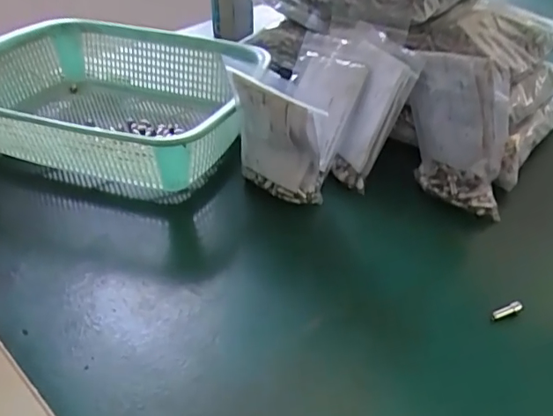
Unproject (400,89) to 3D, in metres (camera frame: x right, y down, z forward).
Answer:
(0.106, -0.101, 0.438)

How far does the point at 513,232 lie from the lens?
1.524 ft

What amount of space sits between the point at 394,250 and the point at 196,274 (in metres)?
0.18

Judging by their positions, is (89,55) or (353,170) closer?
(353,170)

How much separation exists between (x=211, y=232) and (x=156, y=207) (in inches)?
2.27

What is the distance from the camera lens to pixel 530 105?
20.59 inches

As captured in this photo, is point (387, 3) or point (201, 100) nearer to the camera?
point (387, 3)

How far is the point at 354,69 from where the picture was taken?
48.6 cm

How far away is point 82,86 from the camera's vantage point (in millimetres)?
595

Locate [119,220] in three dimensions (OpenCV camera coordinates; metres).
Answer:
(-0.145, 0.012, 0.473)

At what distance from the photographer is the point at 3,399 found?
103.6 cm

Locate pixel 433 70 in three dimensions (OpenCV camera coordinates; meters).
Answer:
(0.128, -0.112, 0.418)

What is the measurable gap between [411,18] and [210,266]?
300mm

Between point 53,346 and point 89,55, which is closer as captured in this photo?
point 53,346

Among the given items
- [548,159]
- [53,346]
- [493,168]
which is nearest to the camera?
[53,346]

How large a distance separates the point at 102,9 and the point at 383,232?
16.55 inches

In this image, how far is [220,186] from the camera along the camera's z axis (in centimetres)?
50.9

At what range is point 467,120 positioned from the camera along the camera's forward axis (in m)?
0.43

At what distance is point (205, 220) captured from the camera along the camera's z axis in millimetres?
498

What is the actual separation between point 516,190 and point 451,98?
127 mm

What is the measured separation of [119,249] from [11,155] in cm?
15.8

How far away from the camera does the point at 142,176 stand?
1.465 ft

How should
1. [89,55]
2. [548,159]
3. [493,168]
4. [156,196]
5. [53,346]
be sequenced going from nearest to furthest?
[53,346], [493,168], [156,196], [548,159], [89,55]
